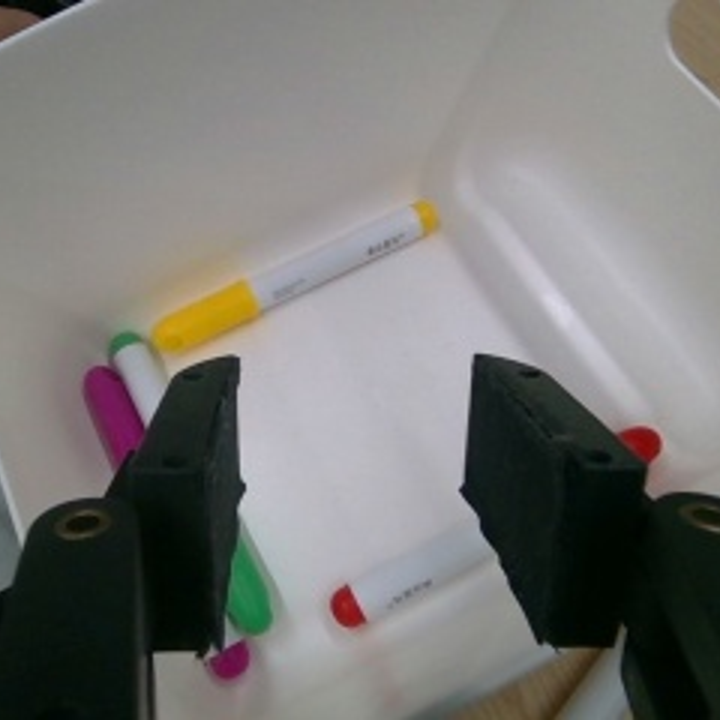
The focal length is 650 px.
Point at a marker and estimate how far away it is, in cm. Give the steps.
Location: (241, 301)
Edge pixels: (154, 342), (434, 212)
Size in the image = sqrt((434 - 154)**2 + (342 - 212)**2) = 309 px
Real size ~ 13.2 cm
Depth = focal length * real size / size in the image = 650 * 13.2 / 309 = 27.8 cm
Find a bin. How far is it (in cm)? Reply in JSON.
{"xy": [169, 139], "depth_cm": 21.8}
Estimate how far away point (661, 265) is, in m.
0.25
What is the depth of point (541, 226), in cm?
27.6
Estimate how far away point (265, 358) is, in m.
0.28
